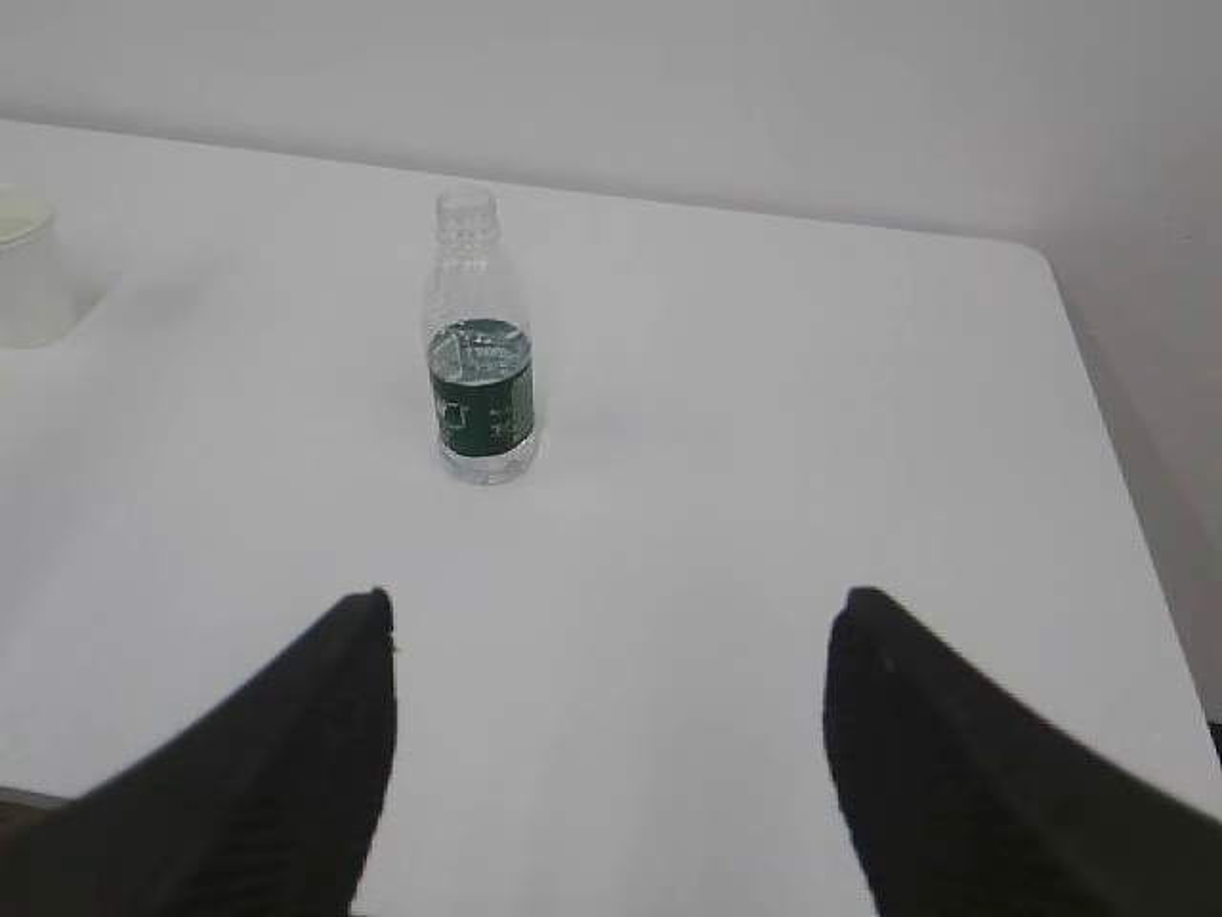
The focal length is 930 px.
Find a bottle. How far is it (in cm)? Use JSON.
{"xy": [472, 323], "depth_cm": 49.2}
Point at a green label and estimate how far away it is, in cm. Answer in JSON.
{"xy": [485, 419], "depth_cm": 52.0}
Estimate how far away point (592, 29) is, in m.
0.726
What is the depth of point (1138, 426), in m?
0.894
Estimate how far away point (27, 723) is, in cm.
42.7
